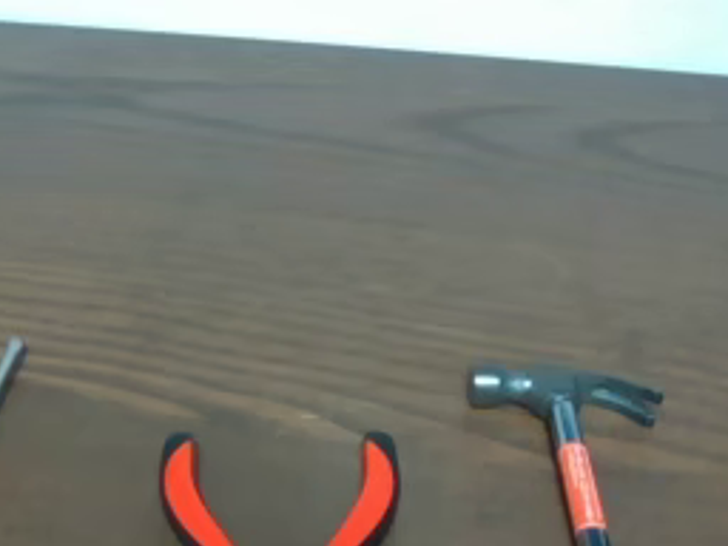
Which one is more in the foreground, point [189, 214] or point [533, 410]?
Point [533, 410].
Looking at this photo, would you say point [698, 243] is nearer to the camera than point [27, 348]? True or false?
False.
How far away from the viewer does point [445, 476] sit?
31.5 cm.
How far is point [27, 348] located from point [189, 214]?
11.5 cm.
